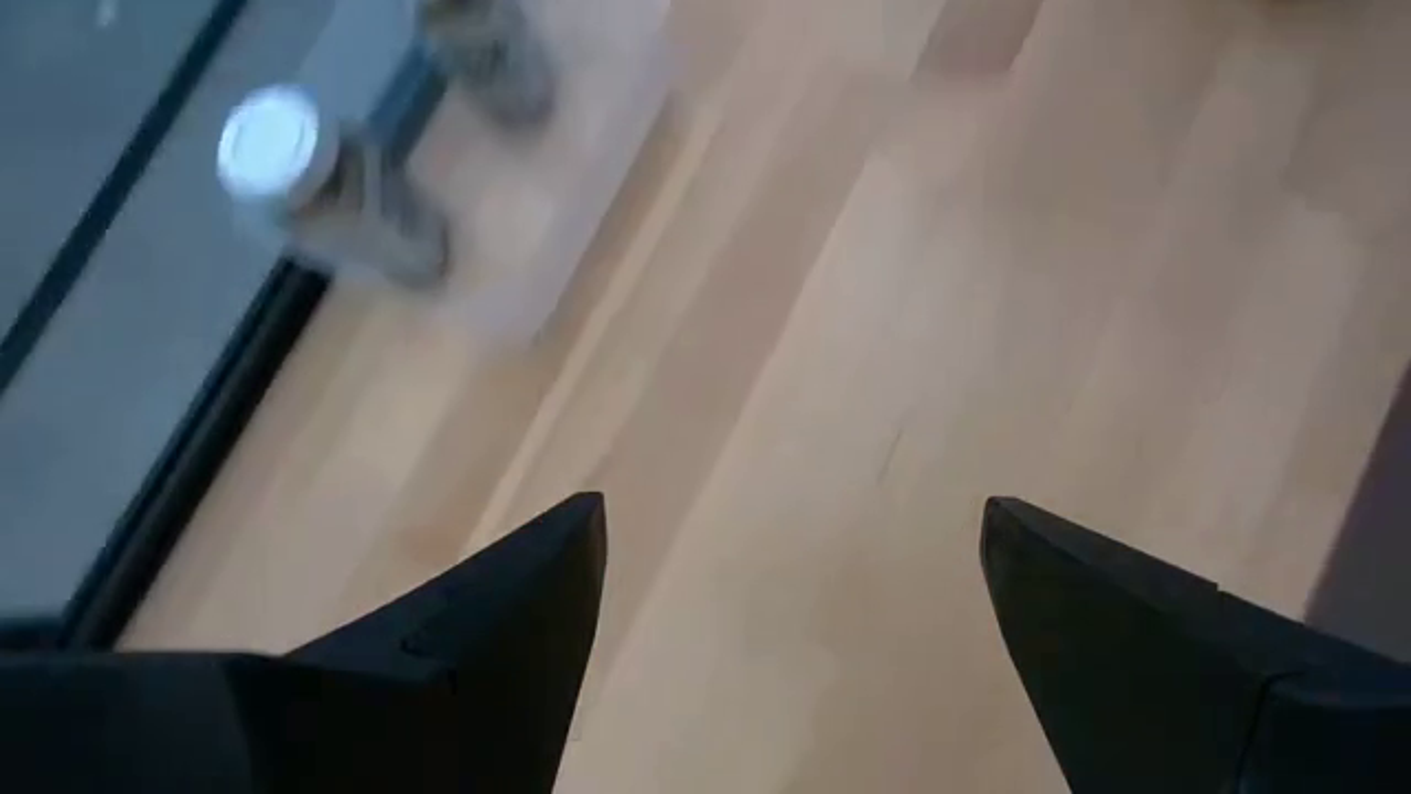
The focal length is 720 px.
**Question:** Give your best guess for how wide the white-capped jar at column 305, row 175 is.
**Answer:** Approximately 6.0 cm

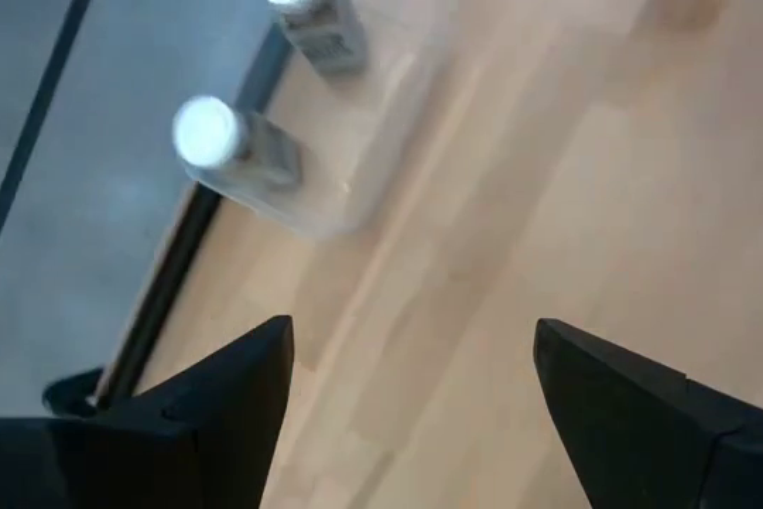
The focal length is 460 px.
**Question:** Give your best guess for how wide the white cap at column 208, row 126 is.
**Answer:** Approximately 4.8 cm

